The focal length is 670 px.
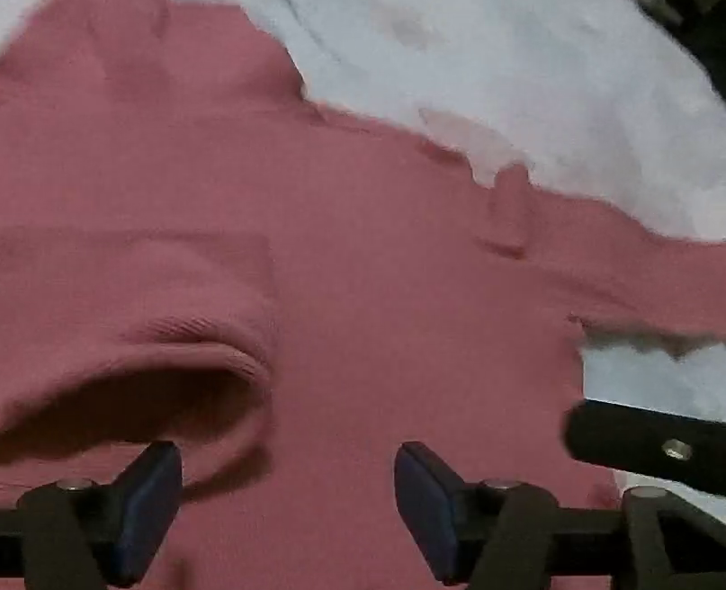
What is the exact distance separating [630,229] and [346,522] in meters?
0.37

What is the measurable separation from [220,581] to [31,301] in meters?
0.12

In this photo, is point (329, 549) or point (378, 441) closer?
point (329, 549)

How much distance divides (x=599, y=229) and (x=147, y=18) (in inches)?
13.21

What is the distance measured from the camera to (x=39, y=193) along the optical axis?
261 mm

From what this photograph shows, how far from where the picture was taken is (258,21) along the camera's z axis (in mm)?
418

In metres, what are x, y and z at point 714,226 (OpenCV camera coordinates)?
(0.356, -0.068, 0.611)

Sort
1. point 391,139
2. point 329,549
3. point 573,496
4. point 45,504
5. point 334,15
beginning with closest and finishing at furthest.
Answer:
1. point 45,504
2. point 329,549
3. point 573,496
4. point 391,139
5. point 334,15

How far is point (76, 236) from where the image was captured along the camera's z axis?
0.831 feet

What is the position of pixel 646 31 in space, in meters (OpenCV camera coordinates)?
(0.401, -0.360, 0.827)

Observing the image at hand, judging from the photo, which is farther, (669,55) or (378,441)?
(669,55)

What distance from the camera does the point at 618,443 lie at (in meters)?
0.20

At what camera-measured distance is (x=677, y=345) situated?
1.488 ft

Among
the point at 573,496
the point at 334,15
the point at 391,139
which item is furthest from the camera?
the point at 334,15

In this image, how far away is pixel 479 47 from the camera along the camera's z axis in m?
0.55

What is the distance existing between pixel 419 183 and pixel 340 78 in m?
0.10

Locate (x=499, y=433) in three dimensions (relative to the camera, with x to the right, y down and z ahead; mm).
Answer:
(62, 62, 296)

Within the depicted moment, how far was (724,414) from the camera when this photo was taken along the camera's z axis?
1.355ft

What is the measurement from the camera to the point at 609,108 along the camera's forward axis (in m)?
0.62

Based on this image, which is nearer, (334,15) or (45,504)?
(45,504)

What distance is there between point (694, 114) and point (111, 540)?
823 mm

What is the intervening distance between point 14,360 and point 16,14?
0.24 meters

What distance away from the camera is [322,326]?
0.916ft
